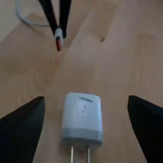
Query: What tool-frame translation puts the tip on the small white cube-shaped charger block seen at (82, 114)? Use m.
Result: left: 0.002 m / down: 0.014 m / forward: 0.005 m
